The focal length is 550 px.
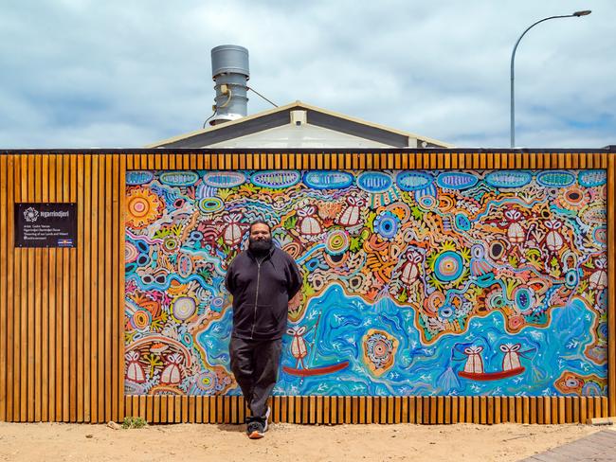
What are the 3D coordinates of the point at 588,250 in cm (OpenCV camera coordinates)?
(258, 18, 504)

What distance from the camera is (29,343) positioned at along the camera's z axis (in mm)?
5051

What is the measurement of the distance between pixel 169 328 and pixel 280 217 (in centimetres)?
145

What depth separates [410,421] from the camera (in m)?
4.98

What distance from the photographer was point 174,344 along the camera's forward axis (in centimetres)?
502

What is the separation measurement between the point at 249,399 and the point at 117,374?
1.26 meters

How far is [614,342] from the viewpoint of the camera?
16.3 feet

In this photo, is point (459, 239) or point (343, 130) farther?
point (343, 130)

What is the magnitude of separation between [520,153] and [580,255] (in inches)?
42.7

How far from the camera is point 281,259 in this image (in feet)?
15.9

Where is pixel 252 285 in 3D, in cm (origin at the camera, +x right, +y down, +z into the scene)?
(-48, 47, 474)

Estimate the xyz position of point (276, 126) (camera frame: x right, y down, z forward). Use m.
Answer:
(-0.69, -2.28, 11.91)

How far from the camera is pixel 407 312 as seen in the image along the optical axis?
16.5 feet

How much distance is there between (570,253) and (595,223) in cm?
36

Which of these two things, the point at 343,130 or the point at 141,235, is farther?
the point at 343,130

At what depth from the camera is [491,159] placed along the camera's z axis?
500 centimetres

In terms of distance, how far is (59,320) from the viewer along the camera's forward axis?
5.05 metres

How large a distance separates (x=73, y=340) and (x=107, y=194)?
1.38 m

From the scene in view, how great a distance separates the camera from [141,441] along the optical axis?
457 centimetres

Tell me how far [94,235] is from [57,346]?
42.6 inches

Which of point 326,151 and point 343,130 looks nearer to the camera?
point 326,151
